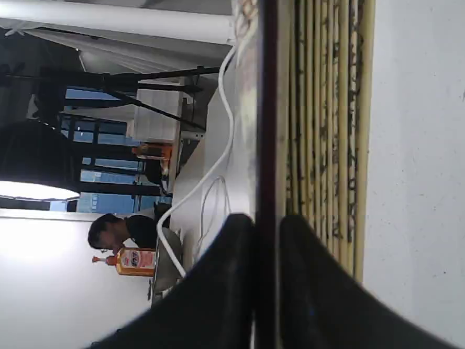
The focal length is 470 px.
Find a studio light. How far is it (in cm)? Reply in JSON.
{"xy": [18, 188], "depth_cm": 346.0}
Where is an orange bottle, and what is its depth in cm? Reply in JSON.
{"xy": [134, 261], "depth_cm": 177.9}
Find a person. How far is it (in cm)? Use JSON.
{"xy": [107, 231], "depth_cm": 304.3}
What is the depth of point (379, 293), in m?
0.27
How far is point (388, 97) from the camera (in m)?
0.27
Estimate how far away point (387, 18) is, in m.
0.28
